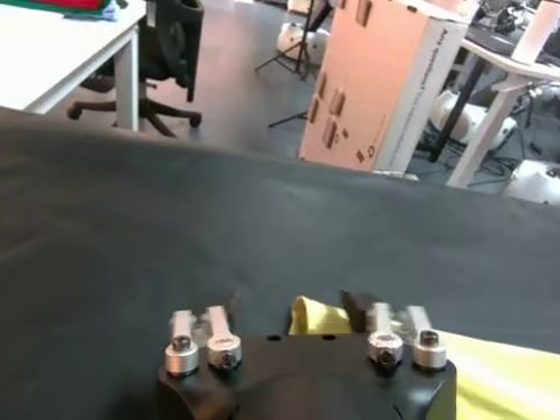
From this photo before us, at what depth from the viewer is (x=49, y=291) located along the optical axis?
205mm

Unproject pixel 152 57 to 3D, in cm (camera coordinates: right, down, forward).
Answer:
(-49.9, -59.4, 145.4)

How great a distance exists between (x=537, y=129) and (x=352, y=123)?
9.971 ft

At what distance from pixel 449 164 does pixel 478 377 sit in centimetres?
242.2

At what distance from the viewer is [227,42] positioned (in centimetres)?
351.8

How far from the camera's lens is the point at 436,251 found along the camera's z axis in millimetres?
308

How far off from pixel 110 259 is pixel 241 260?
0.083m

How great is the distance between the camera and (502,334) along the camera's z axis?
252mm

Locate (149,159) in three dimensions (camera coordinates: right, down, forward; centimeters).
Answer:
(-11.2, -4.4, 32.1)

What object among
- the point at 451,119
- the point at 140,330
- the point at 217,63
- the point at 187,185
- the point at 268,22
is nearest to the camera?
the point at 140,330

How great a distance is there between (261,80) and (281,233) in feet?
9.317

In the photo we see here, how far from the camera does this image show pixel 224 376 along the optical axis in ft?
0.496

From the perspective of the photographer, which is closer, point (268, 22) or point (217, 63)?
point (217, 63)

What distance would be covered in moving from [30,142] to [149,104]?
169.2 cm

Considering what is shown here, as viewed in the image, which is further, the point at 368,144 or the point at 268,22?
the point at 268,22

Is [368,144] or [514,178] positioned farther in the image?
[514,178]

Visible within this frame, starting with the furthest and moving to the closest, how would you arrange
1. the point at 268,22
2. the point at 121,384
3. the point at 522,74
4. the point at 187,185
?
the point at 268,22, the point at 522,74, the point at 187,185, the point at 121,384

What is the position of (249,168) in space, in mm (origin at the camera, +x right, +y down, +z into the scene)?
(-28, -38, 343)

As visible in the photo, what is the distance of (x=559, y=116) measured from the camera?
12.666 ft

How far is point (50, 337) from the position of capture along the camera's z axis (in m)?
0.186

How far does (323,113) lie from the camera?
5.109 ft

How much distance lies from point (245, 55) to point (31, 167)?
10.942ft

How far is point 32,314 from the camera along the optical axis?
0.193 meters
